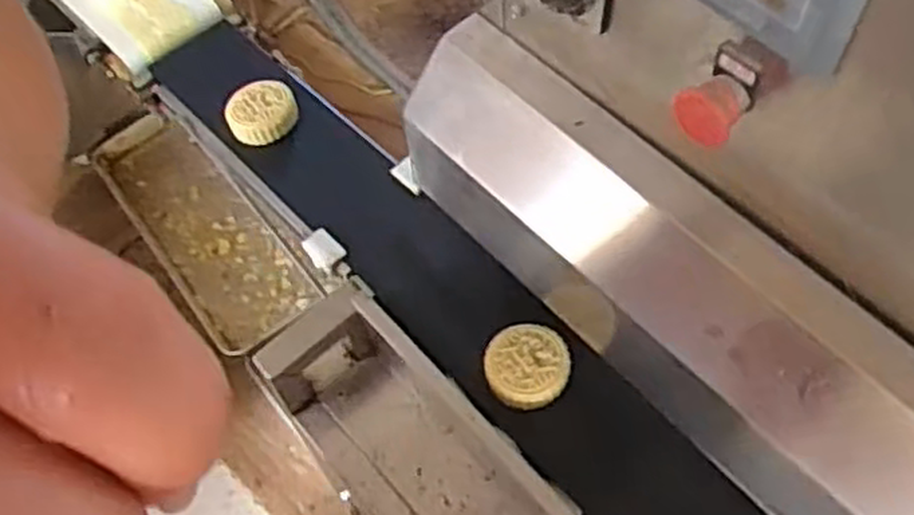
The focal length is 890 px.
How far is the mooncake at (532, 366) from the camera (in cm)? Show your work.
Endpoints: (482, 366), (571, 366)
Physical span ≈ 7.7 cm
Span in the image = 571 − 482 = 89 px
Distance = focal length × physical span ÷ span in the image = 890 × 7.7 ÷ 89 = 77.0 cm
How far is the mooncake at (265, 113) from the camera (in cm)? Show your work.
Endpoints: (223, 113), (299, 113)
Physical span ≈ 8.0 cm
Span in the image = 299 − 223 = 76 px
Distance = focal length × physical span ÷ span in the image = 890 × 8.0 ÷ 76 = 93.7 cm
